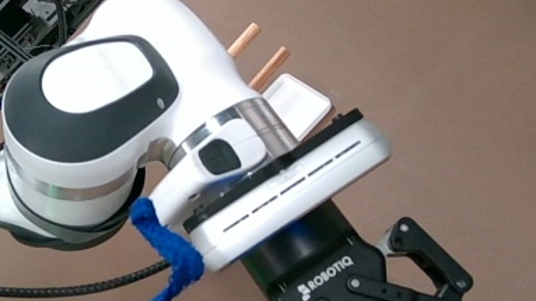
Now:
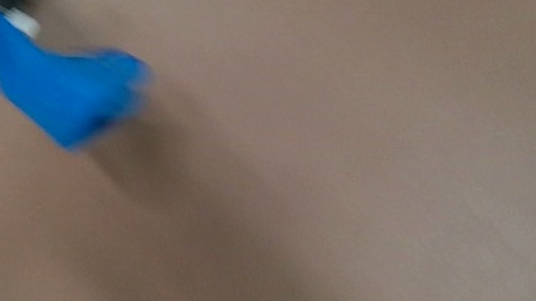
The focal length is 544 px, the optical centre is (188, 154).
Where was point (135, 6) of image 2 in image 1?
[388, 221]
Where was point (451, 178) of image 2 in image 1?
out of view
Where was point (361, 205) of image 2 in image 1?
out of view
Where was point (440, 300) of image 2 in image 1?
out of view
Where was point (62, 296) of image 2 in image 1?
out of view
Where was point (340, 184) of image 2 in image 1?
out of view
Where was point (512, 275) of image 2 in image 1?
out of view
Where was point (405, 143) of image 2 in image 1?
out of view
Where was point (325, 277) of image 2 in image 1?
out of view
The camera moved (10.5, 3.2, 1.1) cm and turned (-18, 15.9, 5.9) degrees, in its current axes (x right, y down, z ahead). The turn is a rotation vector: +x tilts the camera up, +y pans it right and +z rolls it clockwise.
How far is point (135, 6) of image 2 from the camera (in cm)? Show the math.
Same point in image 1: (388, 221)
Lens distortion: small
With the camera's turn undone = (388, 221) rotated by (18, -15.9, -5.9) degrees = (226, 36)
Parallax in x = 226 − 135 = 91 px
Pixels from centre = 226 − 188 = 38 px
Depth = (focal length × move right − pixels from centre × move ahead) / parallax = (544 × 10.5 − 38 × 1.1) / 91 = (5712 − 41.8) / 91 = 5670.2 / 91 = 62.3 cm
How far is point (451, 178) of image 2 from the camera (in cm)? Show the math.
Same point in image 1: out of view, so can't triangulate
Depth ≈ 46.1 cm
